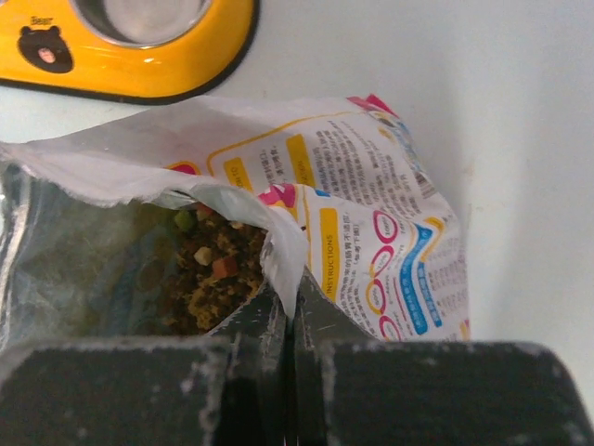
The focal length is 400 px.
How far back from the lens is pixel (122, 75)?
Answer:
37.8 centimetres
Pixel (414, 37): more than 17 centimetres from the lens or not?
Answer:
Yes
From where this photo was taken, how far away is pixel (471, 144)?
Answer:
41.2 centimetres
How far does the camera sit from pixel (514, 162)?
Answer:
41.2 centimetres
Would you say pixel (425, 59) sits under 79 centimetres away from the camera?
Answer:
Yes
